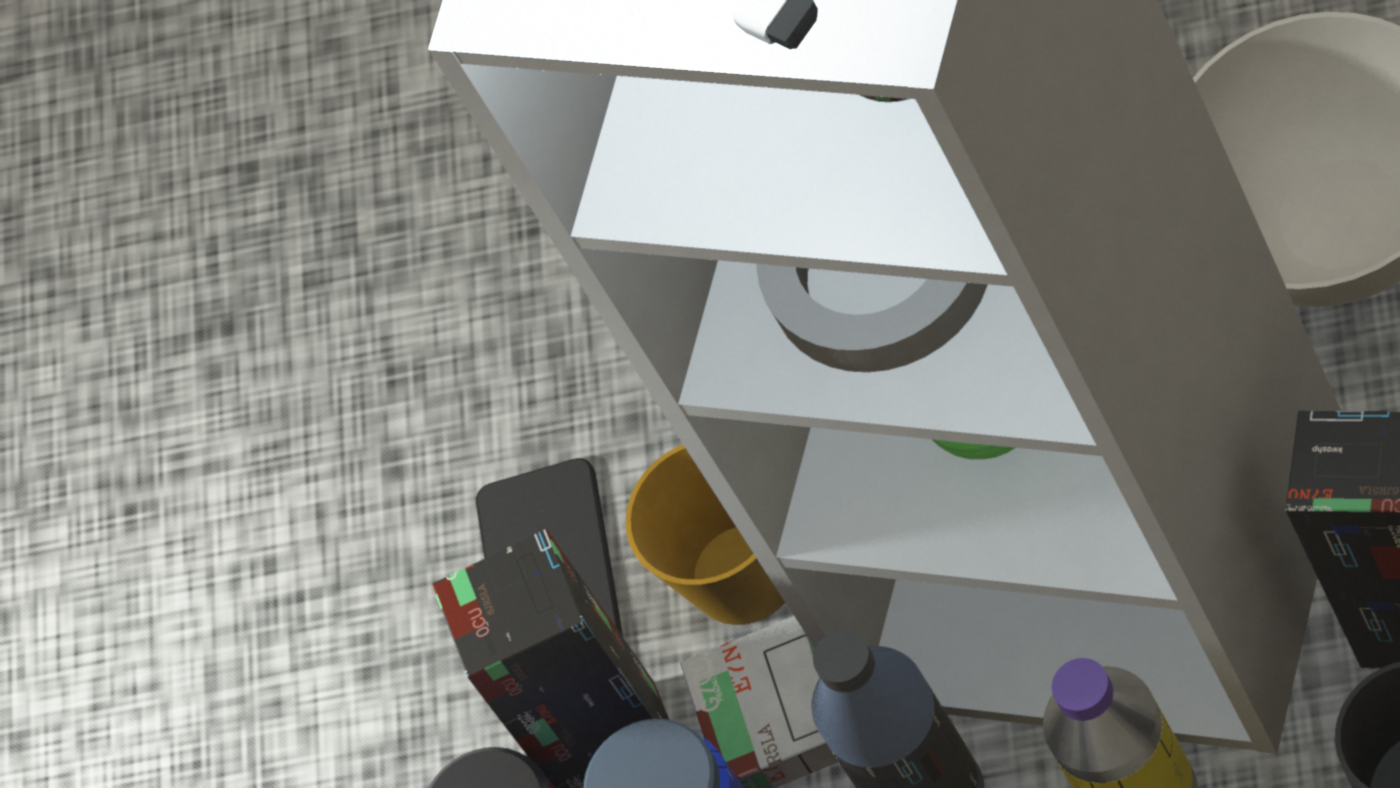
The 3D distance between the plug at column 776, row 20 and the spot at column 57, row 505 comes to 1.00 m.
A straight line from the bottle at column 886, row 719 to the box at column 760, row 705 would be 0.17 m long.
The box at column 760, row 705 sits 3.46 m from the camera.
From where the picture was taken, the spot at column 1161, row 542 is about 3.16 m away.
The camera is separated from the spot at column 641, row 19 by 2.84 m.
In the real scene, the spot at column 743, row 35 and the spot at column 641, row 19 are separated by 0.05 m, point to point.
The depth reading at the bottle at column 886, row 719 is 3.30 m.
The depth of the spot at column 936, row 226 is 2.96 m.
